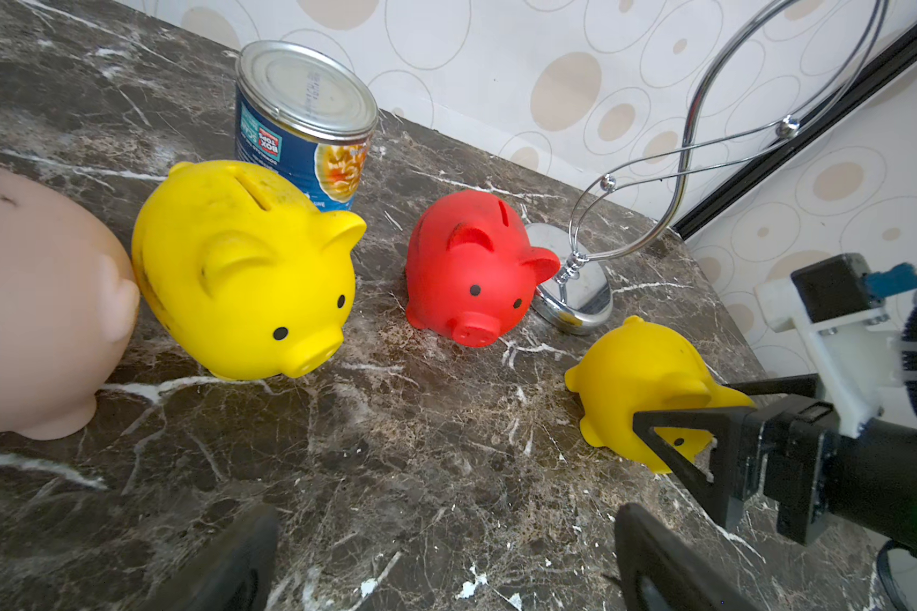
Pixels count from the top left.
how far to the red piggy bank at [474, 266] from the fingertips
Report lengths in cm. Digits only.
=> 17.2
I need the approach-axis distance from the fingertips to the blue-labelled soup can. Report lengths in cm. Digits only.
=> 18.4
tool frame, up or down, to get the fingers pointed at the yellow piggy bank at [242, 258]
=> up
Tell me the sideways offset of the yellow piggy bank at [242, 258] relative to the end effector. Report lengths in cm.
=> 8.3 to the left
